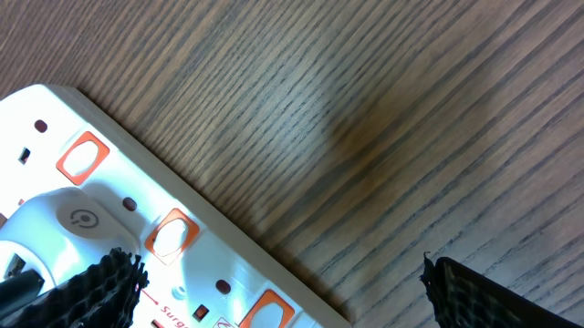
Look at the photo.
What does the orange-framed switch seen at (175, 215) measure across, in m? 0.021 meters or so.
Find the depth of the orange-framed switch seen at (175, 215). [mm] The orange-framed switch seen at (175, 215) sits about 130 millimeters away.
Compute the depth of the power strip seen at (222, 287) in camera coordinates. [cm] Looks like 12.6 centimeters.
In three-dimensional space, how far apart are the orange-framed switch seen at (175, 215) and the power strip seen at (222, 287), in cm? They're about 3.7 centimeters apart.
